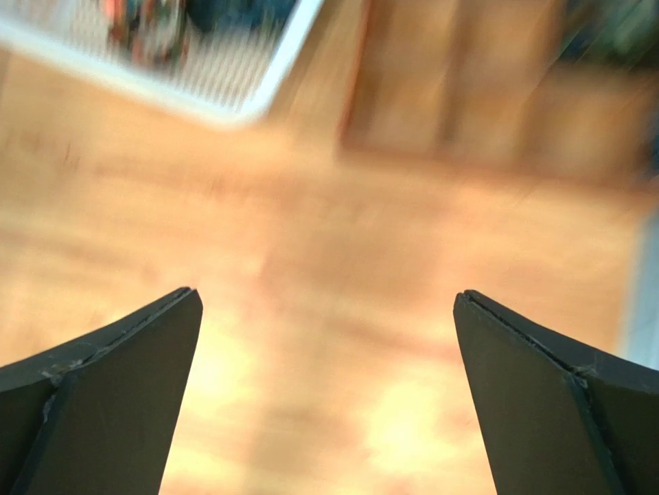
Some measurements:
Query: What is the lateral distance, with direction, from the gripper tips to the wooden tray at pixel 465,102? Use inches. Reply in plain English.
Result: The arm's lateral step to align the jaws with the wooden tray at pixel 465,102 is 5.4 inches right.
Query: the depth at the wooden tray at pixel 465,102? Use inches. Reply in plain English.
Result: The image puts the wooden tray at pixel 465,102 at a depth of 17.3 inches.
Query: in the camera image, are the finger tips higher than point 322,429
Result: Yes.
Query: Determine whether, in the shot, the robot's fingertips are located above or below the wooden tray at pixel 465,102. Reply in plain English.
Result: In the shot, the robot's fingertips are below the wooden tray at pixel 465,102.
